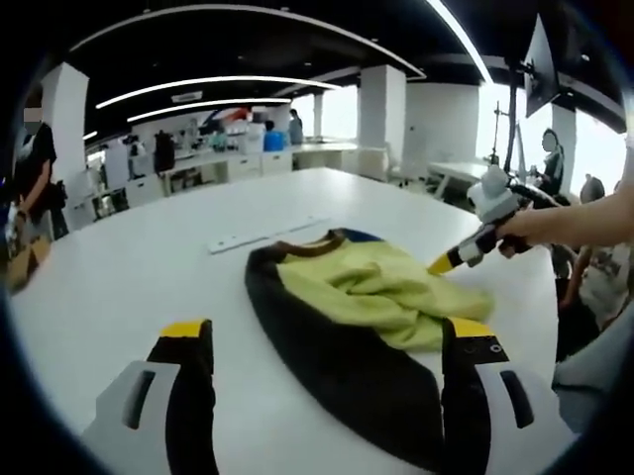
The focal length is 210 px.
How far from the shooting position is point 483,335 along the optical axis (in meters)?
0.07

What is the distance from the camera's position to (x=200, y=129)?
15.718ft

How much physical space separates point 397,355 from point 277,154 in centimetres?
238.5

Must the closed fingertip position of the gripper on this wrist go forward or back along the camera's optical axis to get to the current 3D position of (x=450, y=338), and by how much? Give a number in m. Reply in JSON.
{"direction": "back", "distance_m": 0.042}

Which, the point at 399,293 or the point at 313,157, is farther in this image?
the point at 313,157

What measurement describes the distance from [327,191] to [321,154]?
257.7cm

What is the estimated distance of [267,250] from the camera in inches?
12.96

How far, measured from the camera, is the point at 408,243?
0.41 metres

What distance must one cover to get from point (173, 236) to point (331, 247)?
387 millimetres

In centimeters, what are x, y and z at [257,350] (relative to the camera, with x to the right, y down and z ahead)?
(-7.5, 12.8, 19.5)

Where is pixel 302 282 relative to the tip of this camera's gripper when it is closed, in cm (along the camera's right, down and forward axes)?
(-2.8, 1.4, 14.5)

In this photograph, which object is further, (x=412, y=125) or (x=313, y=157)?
(x=412, y=125)

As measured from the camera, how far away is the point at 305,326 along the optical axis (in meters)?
0.20

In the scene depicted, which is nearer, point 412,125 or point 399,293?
point 399,293

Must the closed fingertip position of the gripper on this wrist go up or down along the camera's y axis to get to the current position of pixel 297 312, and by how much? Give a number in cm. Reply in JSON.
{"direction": "down", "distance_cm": 3.5}

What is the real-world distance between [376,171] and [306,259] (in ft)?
10.88

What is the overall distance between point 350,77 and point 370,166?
3.19m

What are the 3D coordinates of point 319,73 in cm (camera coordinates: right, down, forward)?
(-16.9, -412.8, 429.8)

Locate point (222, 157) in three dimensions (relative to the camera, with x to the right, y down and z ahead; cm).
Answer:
(-119.2, -86.9, 210.4)

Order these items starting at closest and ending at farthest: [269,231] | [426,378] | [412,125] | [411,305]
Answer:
[426,378], [411,305], [269,231], [412,125]

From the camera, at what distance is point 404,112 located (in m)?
3.97

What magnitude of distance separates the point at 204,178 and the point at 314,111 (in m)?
3.83

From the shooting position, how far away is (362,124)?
4.18 meters

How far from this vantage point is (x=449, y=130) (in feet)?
12.21

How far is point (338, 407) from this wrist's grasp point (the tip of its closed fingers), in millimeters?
100

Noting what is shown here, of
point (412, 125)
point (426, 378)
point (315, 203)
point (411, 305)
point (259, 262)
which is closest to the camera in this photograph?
point (426, 378)

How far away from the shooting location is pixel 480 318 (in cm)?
21.6
